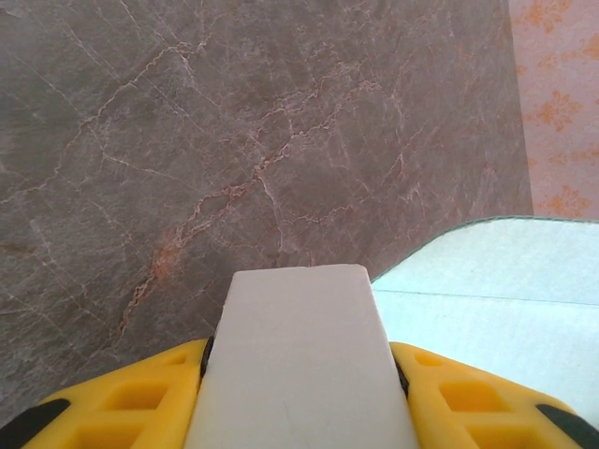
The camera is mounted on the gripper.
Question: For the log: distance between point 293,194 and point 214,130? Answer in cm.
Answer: 5.5 cm

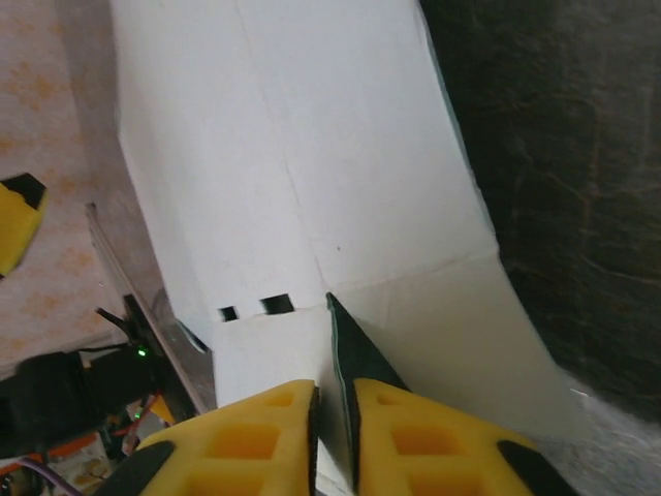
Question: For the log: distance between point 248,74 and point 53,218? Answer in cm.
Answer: 60.7 cm

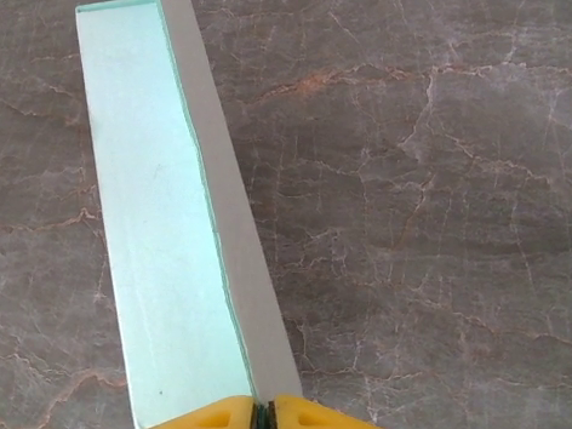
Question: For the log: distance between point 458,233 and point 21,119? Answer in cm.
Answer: 28.9 cm

